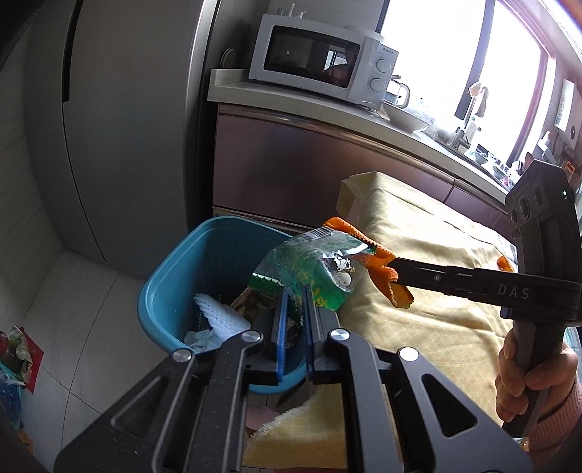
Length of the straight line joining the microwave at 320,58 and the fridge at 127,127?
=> About 0.582 m apart.
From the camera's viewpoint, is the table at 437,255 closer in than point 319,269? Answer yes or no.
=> no
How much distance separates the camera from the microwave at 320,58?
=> 0.525 m.
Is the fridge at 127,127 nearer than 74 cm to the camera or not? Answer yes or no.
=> yes
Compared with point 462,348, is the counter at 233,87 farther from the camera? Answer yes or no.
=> yes
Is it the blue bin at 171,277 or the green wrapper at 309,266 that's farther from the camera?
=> The blue bin is deeper.
